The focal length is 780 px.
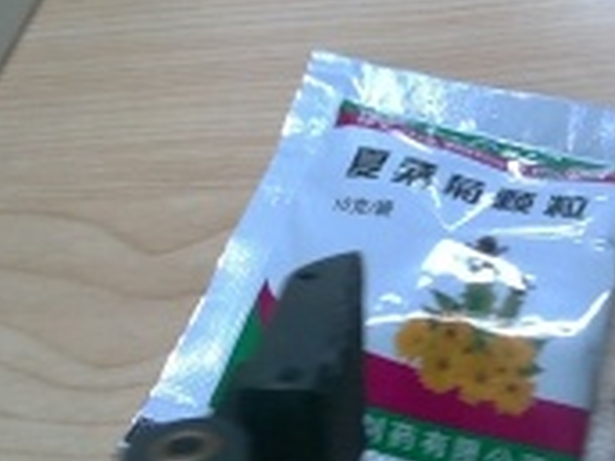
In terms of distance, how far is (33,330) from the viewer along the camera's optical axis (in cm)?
15.9

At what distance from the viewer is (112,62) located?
0.20 m

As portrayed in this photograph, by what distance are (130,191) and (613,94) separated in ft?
0.34

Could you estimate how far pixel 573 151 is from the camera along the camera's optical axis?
0.13m

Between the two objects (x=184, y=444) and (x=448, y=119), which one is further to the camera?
(x=448, y=119)

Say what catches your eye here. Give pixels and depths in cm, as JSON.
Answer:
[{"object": "silver sachet", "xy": [434, 312], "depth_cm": 12.3}]

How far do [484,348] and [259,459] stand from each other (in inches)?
2.14

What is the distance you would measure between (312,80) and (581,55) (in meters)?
0.06

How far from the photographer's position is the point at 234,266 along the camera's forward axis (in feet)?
0.47

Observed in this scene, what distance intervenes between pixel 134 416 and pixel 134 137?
0.225 ft

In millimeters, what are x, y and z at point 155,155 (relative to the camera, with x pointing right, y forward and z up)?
(-32, 178, 16)

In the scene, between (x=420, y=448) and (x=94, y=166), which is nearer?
(x=420, y=448)

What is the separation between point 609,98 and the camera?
15.0 cm

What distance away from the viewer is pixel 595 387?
11.2cm

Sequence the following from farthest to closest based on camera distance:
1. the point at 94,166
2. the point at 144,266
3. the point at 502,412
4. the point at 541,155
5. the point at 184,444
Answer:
the point at 94,166 > the point at 144,266 > the point at 541,155 > the point at 502,412 > the point at 184,444

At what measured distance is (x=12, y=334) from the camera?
0.16 meters

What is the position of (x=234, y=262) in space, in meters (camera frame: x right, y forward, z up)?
(-0.013, 0.145, -0.006)

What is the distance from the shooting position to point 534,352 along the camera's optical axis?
0.374ft
